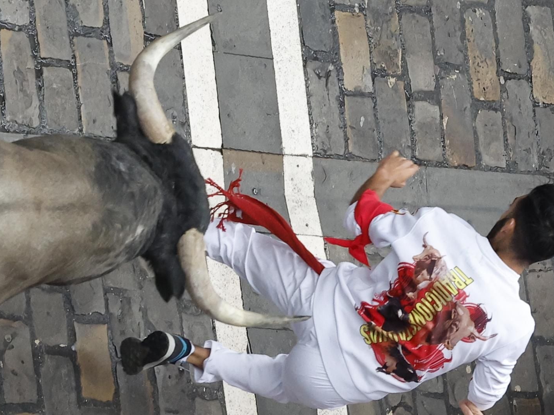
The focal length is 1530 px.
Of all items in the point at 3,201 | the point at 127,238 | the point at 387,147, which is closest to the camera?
the point at 3,201

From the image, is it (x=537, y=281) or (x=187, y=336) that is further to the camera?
(x=537, y=281)

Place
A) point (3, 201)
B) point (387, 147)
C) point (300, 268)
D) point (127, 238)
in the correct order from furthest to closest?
1. point (387, 147)
2. point (300, 268)
3. point (127, 238)
4. point (3, 201)

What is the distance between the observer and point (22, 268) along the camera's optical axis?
516cm

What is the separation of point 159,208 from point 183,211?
19 centimetres

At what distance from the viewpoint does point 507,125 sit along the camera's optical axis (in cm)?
1274

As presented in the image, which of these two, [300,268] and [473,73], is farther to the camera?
[473,73]

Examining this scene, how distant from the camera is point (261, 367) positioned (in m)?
8.32

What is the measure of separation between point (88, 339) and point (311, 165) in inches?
111

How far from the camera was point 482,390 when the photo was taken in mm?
8312

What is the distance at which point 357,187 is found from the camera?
36.9 feet

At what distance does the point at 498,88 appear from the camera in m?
12.9

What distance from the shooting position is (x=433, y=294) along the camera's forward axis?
275 inches

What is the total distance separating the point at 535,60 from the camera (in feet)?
43.9

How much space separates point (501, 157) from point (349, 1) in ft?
5.95

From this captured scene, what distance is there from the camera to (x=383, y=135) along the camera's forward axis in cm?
1174

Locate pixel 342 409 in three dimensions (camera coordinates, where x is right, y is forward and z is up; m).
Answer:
(0.44, 10.41, -1.37)

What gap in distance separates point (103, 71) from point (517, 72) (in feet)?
15.0

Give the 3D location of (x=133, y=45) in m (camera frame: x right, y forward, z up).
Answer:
(-0.95, 10.16, 1.08)

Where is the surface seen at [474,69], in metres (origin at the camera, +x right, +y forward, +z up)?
(1.65, 12.79, 1.15)

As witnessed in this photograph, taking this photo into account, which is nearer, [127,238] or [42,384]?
[127,238]

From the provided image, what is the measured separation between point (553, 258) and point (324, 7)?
2.72 metres

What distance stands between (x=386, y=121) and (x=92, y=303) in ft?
11.8
